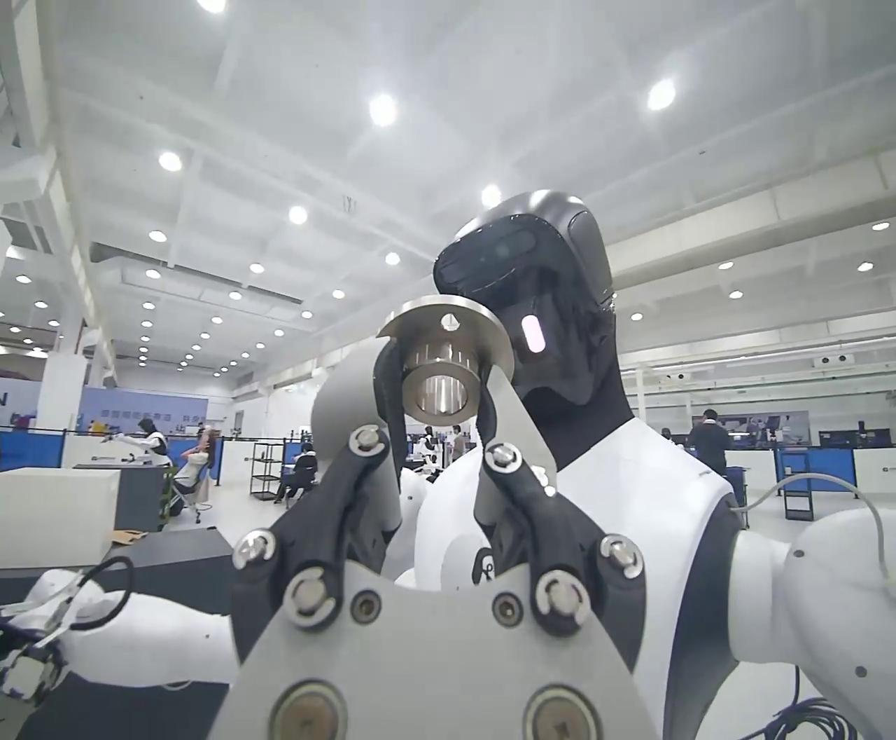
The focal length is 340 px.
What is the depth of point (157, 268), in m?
5.776
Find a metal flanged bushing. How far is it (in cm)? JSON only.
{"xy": [449, 338], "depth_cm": 13.5}
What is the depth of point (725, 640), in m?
0.213
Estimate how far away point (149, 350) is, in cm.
695.1
